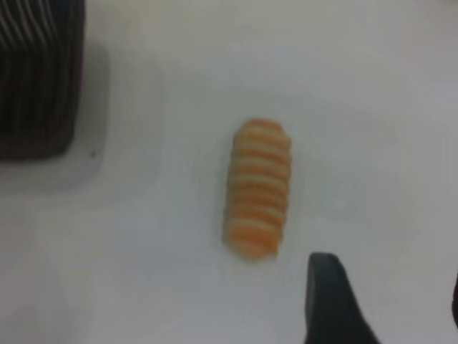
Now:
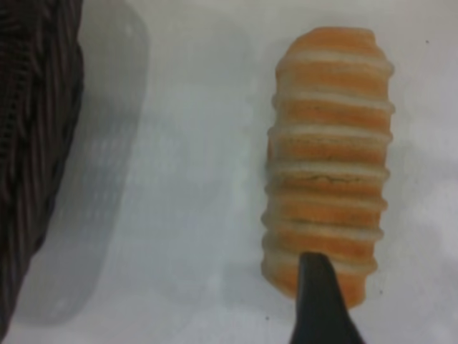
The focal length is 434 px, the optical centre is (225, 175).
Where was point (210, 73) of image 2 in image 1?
[198, 142]
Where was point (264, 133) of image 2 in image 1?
[226, 173]
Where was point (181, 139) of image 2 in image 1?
[179, 173]
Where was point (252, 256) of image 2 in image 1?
[216, 238]
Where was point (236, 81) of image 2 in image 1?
[212, 147]
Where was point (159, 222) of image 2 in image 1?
[162, 217]
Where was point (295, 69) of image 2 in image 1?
[243, 135]
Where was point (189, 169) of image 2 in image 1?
[182, 189]
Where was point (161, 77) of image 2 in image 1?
[171, 142]
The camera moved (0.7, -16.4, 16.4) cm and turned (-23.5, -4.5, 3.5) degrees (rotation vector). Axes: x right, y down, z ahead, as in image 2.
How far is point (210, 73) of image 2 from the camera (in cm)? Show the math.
Match in image 1: (198, 142)
Lens distortion: small
Corrected for the turn = (198, 142) rotated by (23.5, 4.5, -3.5) degrees = (223, -53)
Shift in y = -53 - 73 = -126 px
Pixels from centre = -53 - 175 = -228 px
Depth = (focal length * move down - pixels from centre * move ahead) / shift = (434 * (-16.4) - (-228) * 16.4) / (-126) = (-7117.6 - (-3739.2)) / (-126) = -3378.4 / (-126) = 26.8 cm
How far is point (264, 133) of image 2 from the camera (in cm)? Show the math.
Match in image 1: (226, 173)
Lens distortion: small
Corrected for the turn = (226, 173) rotated by (23.5, 4.5, -3.5) degrees = (256, -18)
Shift in y = -18 - 133 = -151 px
Pixels from centre = -18 - 175 = -193 px
Depth = (focal length * move down - pixels from centre * move ahead) / shift = (434 * (-16.4) - (-193) * 16.4) / (-151) = (-7117.6 - (-3165.2)) / (-151) = -3952.4 / (-151) = 26.2 cm
